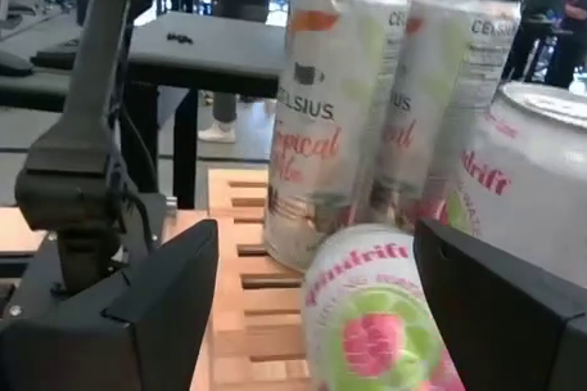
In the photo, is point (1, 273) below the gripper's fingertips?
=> yes
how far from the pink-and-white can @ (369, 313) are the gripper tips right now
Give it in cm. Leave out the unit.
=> 4.1
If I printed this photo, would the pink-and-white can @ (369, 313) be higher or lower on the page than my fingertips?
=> lower
